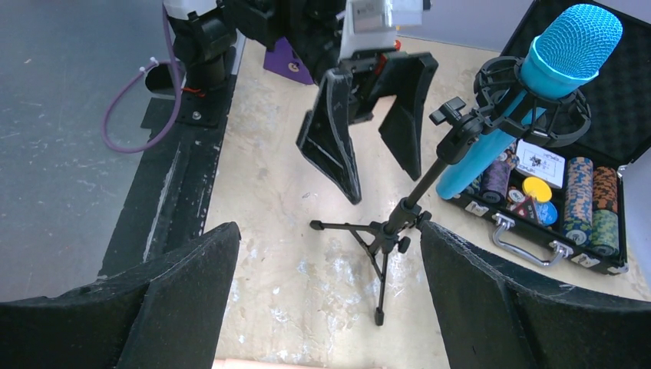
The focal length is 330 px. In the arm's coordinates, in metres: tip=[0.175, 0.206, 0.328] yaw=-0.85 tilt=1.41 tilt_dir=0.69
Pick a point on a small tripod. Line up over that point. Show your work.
Small tripod: at (408, 217)
Going straight down, the gripper lands at: (287, 353)
Error right in the picture ~ 0.109 m
Error up in the picture ~ 0.109 m
Picture right, in the arm's axes = (cos(yaw), sin(yaw)) = (cos(-0.85), sin(-0.85)) = (0.660, -0.751)
Picture up, in the arm's axes = (-sin(yaw), cos(yaw)) = (0.751, 0.660)
Move = error right * picture right + error up * picture up = 0.109 * (0.660, -0.751) + 0.109 * (0.751, 0.660) = (0.154, -0.010) m
New position = tip + move = (0.175, 0.206) + (0.154, -0.010) = (0.329, 0.196) m
Distance to move = sqrt(0.154**2 + (-0.010)**2) = 0.154 m
Lined up to begin with (within 0.02 m)? 0.154 >= 0.02, so no
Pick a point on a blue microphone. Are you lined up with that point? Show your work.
Blue microphone: at (573, 48)
Going straight down, the gripper lands at: (287, 353)
Error right in the picture ~ 0.161 m
Error up in the picture ~ 0.139 m
Picture right, in the arm's axes = (cos(yaw), sin(yaw)) = (cos(-0.85), sin(-0.85)) = (0.660, -0.751)
Picture up, in the arm's axes = (-sin(yaw), cos(yaw)) = (0.751, 0.660)
Move = error right * picture right + error up * picture up = 0.161 * (0.660, -0.751) + 0.139 * (0.751, 0.660) = (0.211, -0.029) m
New position = tip + move = (0.175, 0.206) + (0.211, -0.029) = (0.386, 0.177) m
Distance to move = sqrt(0.211**2 + (-0.029)**2) = 0.213 m
Lined up (within 0.02 m)? 0.213 >= 0.02, so no
